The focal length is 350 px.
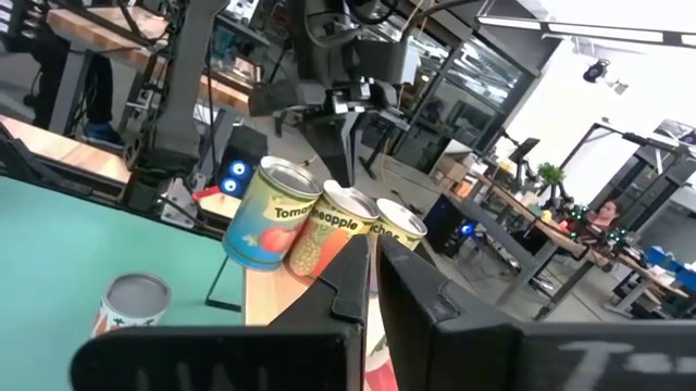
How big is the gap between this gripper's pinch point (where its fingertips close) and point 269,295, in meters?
0.251

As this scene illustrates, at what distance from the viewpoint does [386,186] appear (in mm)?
4204

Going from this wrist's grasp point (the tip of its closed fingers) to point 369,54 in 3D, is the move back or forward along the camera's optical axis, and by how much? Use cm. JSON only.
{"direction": "forward", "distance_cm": 19.5}

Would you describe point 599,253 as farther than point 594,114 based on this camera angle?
No

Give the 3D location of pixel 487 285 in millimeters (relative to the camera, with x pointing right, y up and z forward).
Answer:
(1307, -865, 3233)

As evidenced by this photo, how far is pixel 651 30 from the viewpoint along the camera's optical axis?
3084 millimetres

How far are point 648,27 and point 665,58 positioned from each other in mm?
791

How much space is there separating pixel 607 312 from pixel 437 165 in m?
2.728

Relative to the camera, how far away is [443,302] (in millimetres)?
65

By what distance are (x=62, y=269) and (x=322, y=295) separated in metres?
0.478

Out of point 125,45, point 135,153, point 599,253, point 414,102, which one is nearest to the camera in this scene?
point 135,153

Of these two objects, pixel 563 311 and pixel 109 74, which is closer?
pixel 109 74

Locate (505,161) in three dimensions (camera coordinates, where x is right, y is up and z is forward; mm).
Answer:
(1747, 329, 3853)

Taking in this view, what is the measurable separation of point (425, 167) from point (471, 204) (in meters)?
1.458

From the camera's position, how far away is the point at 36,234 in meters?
0.430

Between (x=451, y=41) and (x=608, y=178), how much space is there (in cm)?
237.6

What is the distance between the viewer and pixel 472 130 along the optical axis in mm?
4756

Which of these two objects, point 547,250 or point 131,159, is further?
point 547,250

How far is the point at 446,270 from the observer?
3141mm

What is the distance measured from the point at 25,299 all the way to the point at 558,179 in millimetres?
3578

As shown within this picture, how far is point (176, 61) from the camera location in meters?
0.492

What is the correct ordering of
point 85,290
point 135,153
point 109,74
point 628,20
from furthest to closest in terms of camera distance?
point 628,20 → point 109,74 → point 135,153 → point 85,290

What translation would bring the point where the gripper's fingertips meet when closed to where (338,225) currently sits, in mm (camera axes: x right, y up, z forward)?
(-18, -16, 245)

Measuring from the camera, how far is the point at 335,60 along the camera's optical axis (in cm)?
30.8

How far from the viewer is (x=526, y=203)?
3.220m

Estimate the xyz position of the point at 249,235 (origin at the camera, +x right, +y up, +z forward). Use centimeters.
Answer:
(-9.2, -4.2, 33.8)

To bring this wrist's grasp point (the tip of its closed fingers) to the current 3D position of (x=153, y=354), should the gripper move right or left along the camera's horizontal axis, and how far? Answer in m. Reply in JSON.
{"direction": "left", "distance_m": 0.029}
